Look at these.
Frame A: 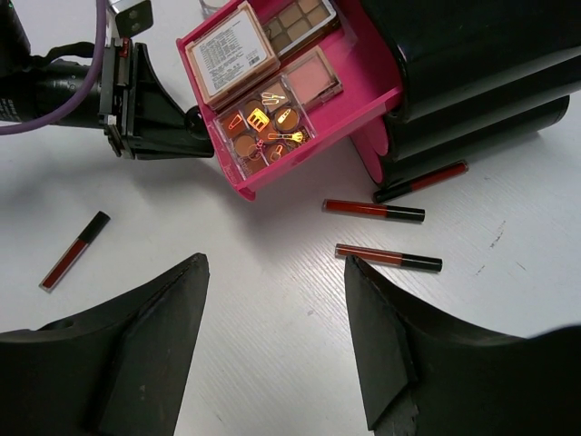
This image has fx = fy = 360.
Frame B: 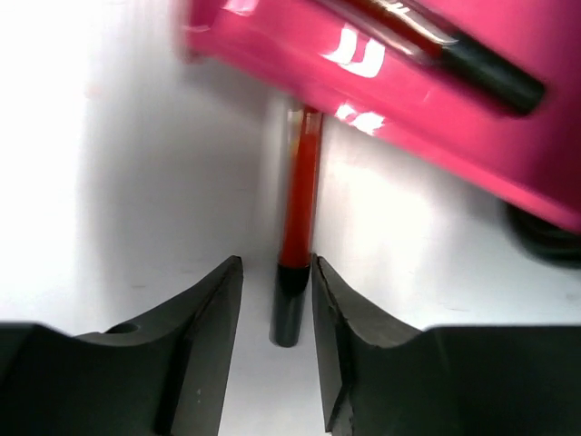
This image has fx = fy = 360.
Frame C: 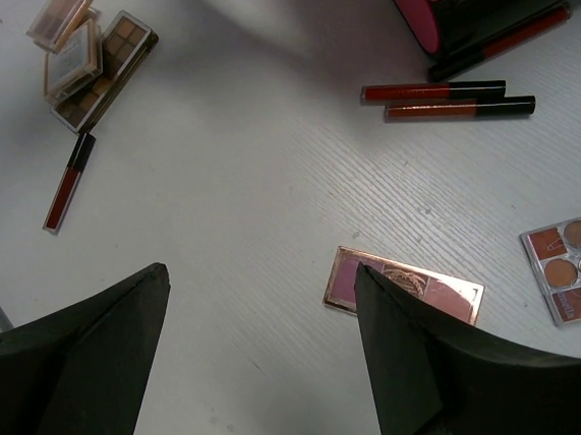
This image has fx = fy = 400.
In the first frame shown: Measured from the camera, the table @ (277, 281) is thirty-seven centimetres away.
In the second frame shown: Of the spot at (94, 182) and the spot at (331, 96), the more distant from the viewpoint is the spot at (94, 182).
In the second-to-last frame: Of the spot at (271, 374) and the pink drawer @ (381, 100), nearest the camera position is the pink drawer @ (381, 100).
